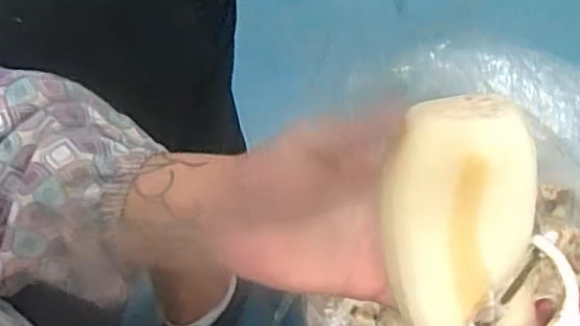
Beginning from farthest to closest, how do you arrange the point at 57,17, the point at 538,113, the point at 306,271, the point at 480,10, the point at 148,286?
the point at 480,10
the point at 148,286
the point at 538,113
the point at 57,17
the point at 306,271

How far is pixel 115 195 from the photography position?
0.36 meters

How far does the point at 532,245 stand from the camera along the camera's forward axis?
296 millimetres

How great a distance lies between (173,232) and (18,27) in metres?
0.21

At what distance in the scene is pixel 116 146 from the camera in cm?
37.0

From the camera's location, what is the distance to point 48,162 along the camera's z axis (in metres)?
0.35

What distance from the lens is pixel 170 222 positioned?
353mm

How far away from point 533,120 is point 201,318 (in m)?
0.43

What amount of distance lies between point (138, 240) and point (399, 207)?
15.1 centimetres

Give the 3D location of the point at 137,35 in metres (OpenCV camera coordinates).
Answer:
(-0.106, -0.092, 0.482)

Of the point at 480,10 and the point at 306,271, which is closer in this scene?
the point at 306,271

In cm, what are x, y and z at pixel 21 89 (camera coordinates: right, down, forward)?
(-14.3, -3.9, 37.5)

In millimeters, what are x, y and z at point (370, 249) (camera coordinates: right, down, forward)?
(45, 48, 344)

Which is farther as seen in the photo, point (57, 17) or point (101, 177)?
point (57, 17)

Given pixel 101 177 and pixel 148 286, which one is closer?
pixel 101 177

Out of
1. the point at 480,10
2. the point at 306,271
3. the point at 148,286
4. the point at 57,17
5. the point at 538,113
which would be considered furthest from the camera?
the point at 480,10

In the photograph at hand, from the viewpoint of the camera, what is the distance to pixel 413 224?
29.1 cm

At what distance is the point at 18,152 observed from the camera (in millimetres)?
360

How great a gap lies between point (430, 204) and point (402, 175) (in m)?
0.02

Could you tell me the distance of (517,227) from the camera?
28.6cm

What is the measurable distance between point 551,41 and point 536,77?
7.27 inches

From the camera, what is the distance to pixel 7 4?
1.515 feet

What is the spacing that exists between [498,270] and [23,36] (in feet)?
1.21
